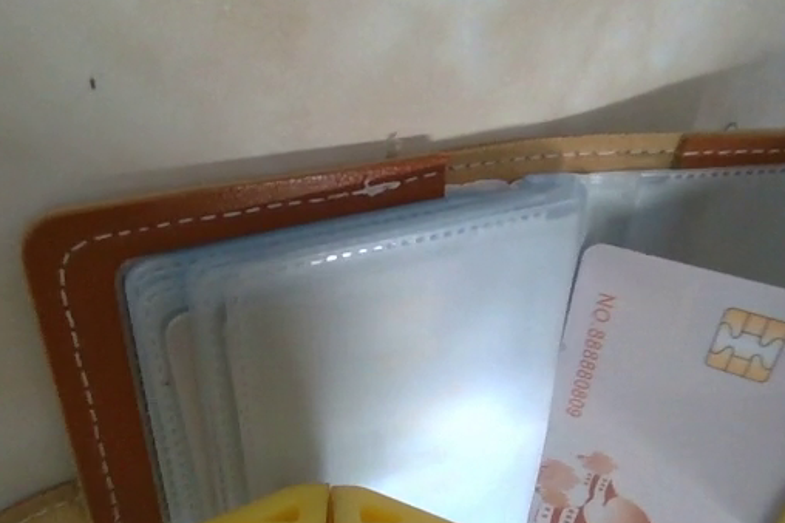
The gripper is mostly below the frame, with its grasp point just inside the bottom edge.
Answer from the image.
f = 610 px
Tell me the distance from the viewpoint to the pale credit card seen at (685, 426). Answer in mm. Digits only.
=> 103
In the wrist cam view, is the pale credit card seen at (685, 426) up or down from where the gripper points, and by how much in mm? Digits only. Positive means up.
=> 6
The gripper needs to line up with the pale credit card seen at (685, 426); what side-to-side move does that take in mm? Digits only. Count left as positive.
=> -61
